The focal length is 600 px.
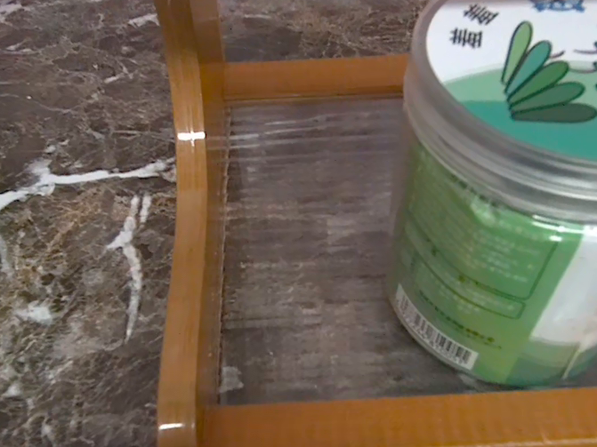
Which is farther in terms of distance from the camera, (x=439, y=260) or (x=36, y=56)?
(x=36, y=56)

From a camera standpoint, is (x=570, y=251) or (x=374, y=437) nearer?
(x=570, y=251)

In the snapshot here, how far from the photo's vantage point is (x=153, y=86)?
325 millimetres

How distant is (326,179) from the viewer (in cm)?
26.7

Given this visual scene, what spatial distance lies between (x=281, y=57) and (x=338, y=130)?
74 millimetres

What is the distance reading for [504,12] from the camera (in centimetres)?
16.2

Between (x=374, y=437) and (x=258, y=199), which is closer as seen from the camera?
(x=374, y=437)

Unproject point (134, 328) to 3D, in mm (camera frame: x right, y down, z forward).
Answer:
(-62, 38, 226)

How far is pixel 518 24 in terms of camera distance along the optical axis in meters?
0.158

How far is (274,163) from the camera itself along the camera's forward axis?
0.896ft

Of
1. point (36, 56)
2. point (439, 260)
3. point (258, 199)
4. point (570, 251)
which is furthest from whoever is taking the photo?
point (36, 56)

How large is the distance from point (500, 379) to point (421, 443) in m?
0.035

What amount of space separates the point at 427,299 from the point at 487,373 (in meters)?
0.030

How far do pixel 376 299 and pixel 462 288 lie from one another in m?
0.063

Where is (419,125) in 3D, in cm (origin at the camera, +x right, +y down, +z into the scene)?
(3.1, -2.3, 15.3)

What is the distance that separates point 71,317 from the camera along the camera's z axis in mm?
230

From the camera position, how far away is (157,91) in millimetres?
322

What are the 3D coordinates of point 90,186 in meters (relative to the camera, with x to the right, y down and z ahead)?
(-0.095, -0.015, 0.276)

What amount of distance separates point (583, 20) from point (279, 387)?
14.0 centimetres

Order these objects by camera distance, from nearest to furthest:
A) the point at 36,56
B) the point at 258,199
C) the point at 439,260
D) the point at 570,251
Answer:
the point at 570,251
the point at 439,260
the point at 258,199
the point at 36,56

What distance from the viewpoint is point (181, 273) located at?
0.188 metres

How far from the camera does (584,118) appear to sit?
0.436ft

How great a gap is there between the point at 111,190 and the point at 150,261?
0.046 m
